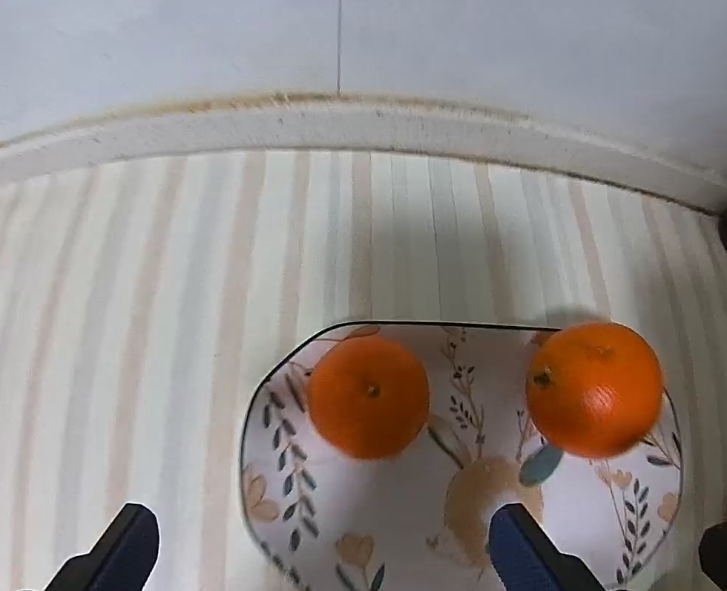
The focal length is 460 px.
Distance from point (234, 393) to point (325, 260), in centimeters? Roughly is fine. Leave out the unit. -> 11
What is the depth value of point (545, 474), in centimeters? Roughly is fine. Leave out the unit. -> 24
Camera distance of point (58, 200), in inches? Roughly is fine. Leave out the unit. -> 12
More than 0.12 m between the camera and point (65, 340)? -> yes
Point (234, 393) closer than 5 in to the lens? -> no
